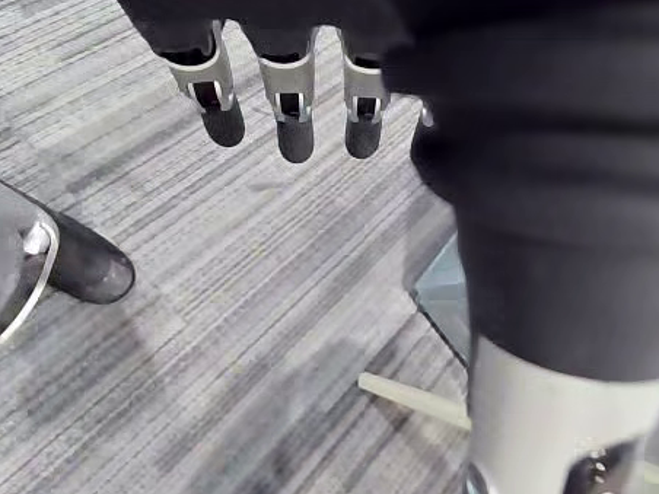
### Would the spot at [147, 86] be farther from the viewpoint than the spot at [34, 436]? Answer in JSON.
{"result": true}

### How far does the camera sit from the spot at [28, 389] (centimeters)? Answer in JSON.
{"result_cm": 45.6}

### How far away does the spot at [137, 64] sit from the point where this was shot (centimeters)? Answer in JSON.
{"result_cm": 53.7}

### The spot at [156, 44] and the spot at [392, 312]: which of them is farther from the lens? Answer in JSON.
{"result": "spot at [392, 312]"}

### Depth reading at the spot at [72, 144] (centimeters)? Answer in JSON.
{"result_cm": 49.6}

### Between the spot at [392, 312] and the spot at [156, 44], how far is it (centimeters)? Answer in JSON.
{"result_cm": 59.6}

